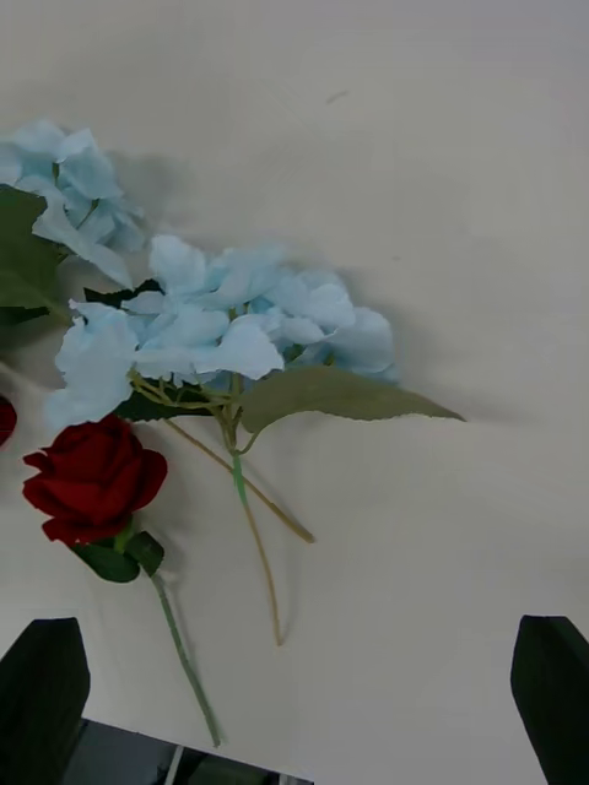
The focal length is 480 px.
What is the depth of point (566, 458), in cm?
24.1
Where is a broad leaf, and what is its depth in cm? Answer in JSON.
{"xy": [263, 405], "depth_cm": 24.1}
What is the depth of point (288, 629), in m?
0.349
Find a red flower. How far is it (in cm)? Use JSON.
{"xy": [88, 481], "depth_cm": 29.6}
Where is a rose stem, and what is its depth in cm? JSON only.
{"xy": [196, 688], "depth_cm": 40.6}
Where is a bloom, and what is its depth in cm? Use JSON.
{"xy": [85, 202], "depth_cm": 26.3}
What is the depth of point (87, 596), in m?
0.425
